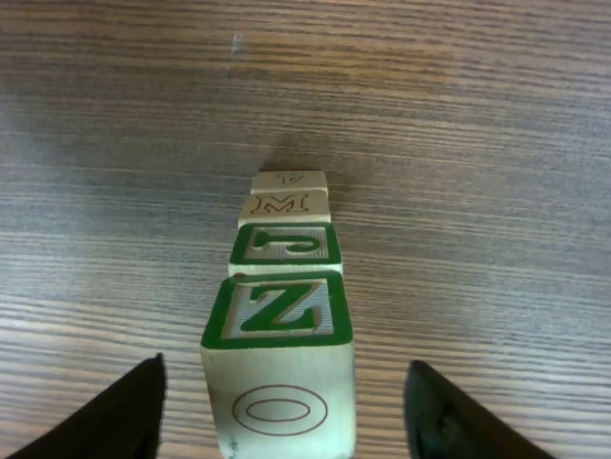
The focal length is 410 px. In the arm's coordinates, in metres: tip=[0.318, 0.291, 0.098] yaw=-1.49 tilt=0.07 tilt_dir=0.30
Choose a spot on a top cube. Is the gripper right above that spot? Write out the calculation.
Top cube: pixel (287, 180)
Where the gripper would land: (284, 380)
Gap right in the image ≈ -0.001 m
Gap up in the image ≈ 0.024 m
Image right, in the arm's axes = (cos(yaw), sin(yaw)) = (cos(-1.49), sin(-1.49)) = (0.081, -0.997)
Image up, in the arm's axes = (-sin(yaw), cos(yaw)) = (0.997, 0.081)
Move = gap right × image right + gap up × image up = -0.001 × (0.081, -0.997) + 0.024 × (0.997, 0.081) = (0.024, 0.003) m
Goal = tip + move = (0.318, 0.291) + (0.024, 0.003) = (0.342, 0.294) m
Distance to move = √(0.024² + 0.003²) = 0.024 m
Lined up (within 0.02 m)? 0.024 ≥ 0.02, so no
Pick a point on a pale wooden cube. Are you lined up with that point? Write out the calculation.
Pale wooden cube: pixel (276, 339)
Where the gripper would land: (284, 380)
Gap right in the image ≈ -0.001 m
Gap up in the image ≈ 0.017 m
Image right, in the arm's axes = (cos(yaw), sin(yaw)) = (cos(-1.49), sin(-1.49)) = (0.081, -0.997)
Image up, in the arm's axes = (-sin(yaw), cos(yaw)) = (0.997, 0.081)
Move = gap right × image right + gap up × image up = -0.001 × (0.081, -0.997) + 0.017 × (0.997, 0.081) = (0.017, 0.002) m
Goal = tip + move = (0.318, 0.291) + (0.017, 0.002) = (0.335, 0.293) m
Distance to move = √(0.017² + 0.002²) = 0.017 m
Lined up (within 0.02 m)? 0.017 < 0.02, so yes
